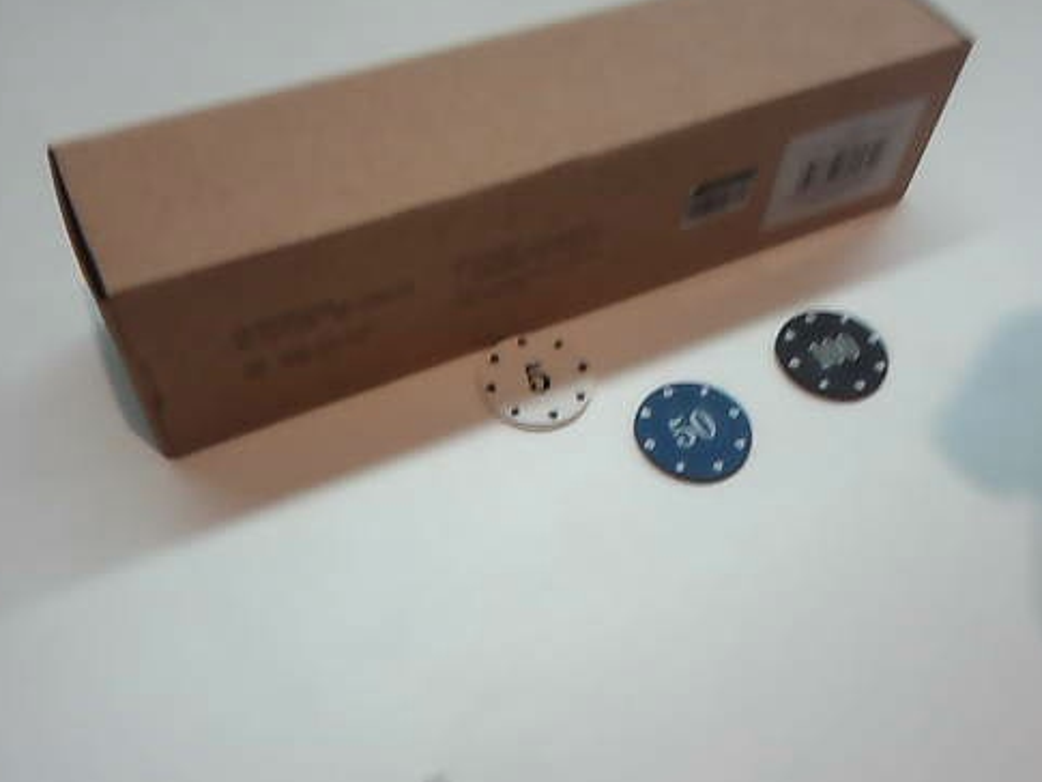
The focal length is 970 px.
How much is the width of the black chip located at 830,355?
3.7 cm.
